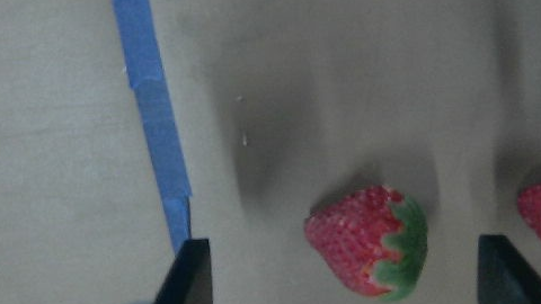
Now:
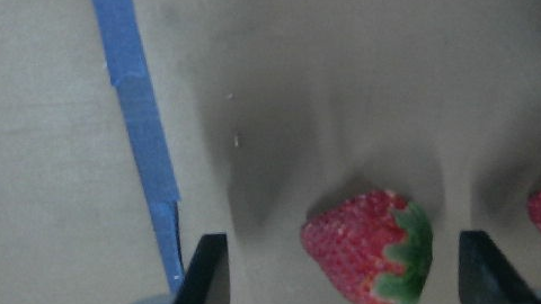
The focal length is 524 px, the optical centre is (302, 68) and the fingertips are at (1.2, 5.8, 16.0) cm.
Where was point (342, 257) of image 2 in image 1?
[343, 246]
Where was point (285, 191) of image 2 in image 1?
[290, 187]
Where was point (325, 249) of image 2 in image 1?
[327, 240]
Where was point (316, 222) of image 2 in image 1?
[319, 215]
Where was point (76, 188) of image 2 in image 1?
[95, 184]
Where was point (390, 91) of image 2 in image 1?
[388, 94]
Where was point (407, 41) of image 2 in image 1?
[403, 47]
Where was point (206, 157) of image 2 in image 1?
[217, 155]
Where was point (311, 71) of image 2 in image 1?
[315, 75]
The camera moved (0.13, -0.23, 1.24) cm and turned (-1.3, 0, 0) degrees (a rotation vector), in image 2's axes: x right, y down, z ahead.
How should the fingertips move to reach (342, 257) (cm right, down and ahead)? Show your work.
Same point in image 1: (343, 246)
Lens distortion: small
Without the rotation = (343, 246) rotated by (1.3, 0, 0) degrees = (343, 233)
Parallax in y = 233 − 257 = -24 px
Pixels from centre = 233 − 68 = 165 px
Depth = (focal length × move down − pixels from centre × move ahead) ÷ parallax = (524 × (-0.23) − 165 × 1.24) ÷ (-24) = (-120.52 − 204.6) ÷ (-24) = -325.12 ÷ (-24) = 13.5 cm
Right of the camera = (x − centre x) × depth ÷ focal length = (342 − 302) × 13.5 ÷ 524 = 1.0 cm
Down from the camera = (y − centre y) × depth ÷ focal length = (257 − 68) × 13.5 ÷ 524 = 4.9 cm
Offset = (right, down, depth) − fingertips = (1.0, 4.9, 13.5) − (1.2, 5.8, 16.0) = (-0.2, -0.9, -2.5) cm
Between the fingers? maybe
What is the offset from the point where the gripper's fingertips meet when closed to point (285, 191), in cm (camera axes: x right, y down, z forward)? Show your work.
Same point in image 1: (290, 187)
Lens distortion: small
Without the rotation = (290, 187) rotated by (1.3, 0, 0) degrees = (290, 175)
Parallax in y = 175 − 191 = -16 px
Pixels from centre = 175 − 68 = 107 px
Depth = (focal length × move down − pixels from centre × move ahead) ÷ parallax = (524 × (-0.23) − 107 × 1.24) ÷ (-16) = (-120.52 − 132.68) ÷ (-16) = -253.2 ÷ (-16) = 15.8 cm
Right of the camera = (x − centre x) × depth ÷ focal length = (285 − 302) × 15.8 ÷ 524 = -0.5 cm
Down from the camera = (y − centre y) × depth ÷ focal length = (191 − 68) × 15.8 ÷ 524 = 3.7 cm
Offset = (right, down, depth) − fingertips = (-0.5, 3.7, 15.8) − (1.2, 5.8, 16.0) = (-1.7, -2.1, -0.2) cm
Between the fingers? no
